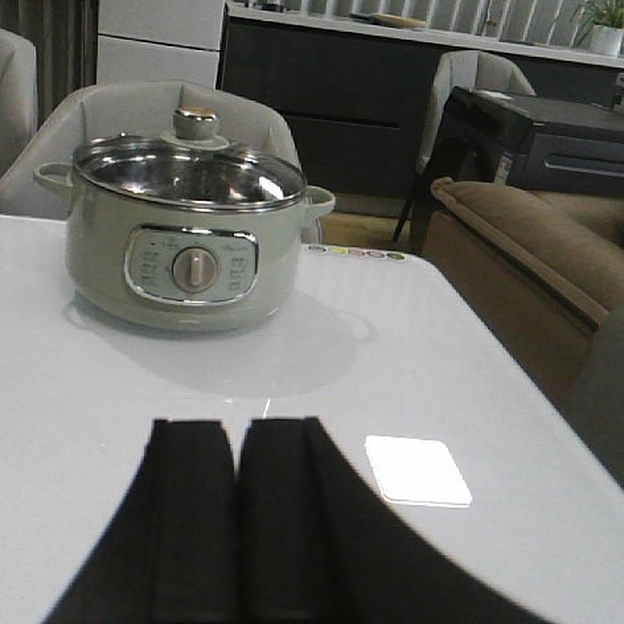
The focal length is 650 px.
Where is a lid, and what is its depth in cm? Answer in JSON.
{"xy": [224, 177], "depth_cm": 61.6}
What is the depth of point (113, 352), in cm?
59.6
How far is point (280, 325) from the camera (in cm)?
68.6
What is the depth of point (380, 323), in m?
0.723
